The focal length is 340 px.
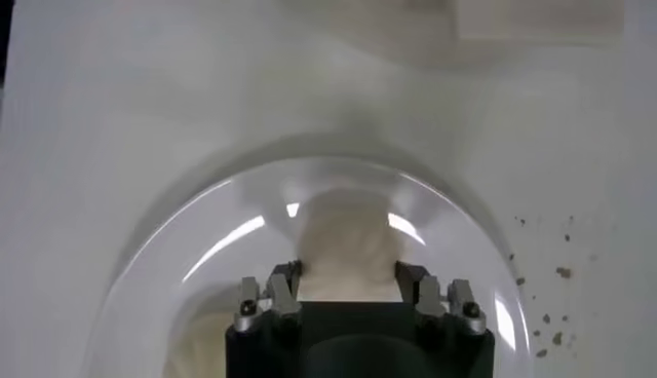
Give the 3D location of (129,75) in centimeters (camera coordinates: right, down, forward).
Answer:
(-14.9, -8.5, 24.6)

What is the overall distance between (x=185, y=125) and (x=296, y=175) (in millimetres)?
94

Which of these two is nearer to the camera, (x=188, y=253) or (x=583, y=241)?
(x=188, y=253)

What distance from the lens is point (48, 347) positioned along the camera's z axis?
0.237m

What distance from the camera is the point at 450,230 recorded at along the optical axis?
9.80 inches

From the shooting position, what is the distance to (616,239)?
28.8cm

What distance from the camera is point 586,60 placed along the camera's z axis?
286mm

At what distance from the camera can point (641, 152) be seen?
290 mm

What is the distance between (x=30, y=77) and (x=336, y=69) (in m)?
0.221

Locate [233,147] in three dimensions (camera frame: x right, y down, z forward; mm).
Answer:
(-74, -32, 253)

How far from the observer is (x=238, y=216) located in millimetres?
235

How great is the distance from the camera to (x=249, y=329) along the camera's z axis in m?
0.142

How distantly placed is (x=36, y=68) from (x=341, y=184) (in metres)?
0.234

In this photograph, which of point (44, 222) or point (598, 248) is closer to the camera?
point (44, 222)

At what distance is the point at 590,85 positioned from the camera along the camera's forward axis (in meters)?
0.286

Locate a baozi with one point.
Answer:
(347, 247)
